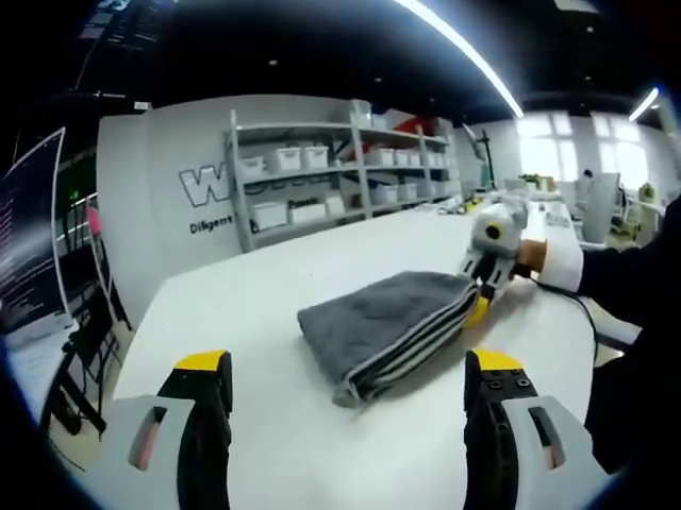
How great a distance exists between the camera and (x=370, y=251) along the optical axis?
701 mm

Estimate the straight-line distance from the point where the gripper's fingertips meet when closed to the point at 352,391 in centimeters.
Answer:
7.8

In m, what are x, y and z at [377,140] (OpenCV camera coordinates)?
(0.536, -1.887, 3.391)

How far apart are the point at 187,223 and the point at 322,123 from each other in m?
1.96

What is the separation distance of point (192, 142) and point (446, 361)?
9.874ft

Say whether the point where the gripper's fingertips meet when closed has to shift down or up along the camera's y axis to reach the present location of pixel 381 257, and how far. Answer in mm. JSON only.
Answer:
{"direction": "up", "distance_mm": 42}

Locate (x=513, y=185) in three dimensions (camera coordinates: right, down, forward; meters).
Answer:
(2.370, -0.972, 2.418)

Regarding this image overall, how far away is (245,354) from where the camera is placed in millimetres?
279

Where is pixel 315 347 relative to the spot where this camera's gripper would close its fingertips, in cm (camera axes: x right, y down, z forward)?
(-2.9, 5.2, 10.6)

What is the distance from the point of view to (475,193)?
1.81m

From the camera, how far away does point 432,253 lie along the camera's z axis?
0.59 metres

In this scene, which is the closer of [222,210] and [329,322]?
[329,322]

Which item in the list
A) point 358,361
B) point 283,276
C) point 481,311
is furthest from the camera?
point 283,276

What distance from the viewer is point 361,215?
11.186 feet

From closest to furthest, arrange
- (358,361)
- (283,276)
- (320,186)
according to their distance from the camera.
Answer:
(358,361) → (283,276) → (320,186)

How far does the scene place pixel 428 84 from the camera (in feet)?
9.52

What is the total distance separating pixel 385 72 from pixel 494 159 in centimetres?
389.4

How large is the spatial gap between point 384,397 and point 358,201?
347.0 cm

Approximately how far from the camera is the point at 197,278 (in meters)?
0.70

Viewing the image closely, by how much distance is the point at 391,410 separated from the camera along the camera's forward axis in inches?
6.62

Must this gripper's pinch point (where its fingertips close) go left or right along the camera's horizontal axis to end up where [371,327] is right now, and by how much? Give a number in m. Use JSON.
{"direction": "right", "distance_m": 0.031}

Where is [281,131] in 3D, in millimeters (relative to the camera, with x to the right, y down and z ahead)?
(-724, -1409, 2237)

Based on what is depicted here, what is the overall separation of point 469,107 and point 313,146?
13.011 feet

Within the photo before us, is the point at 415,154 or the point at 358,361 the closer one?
the point at 358,361

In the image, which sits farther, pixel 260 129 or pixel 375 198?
pixel 375 198

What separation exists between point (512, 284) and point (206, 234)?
2.77m

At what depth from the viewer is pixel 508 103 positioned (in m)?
3.05
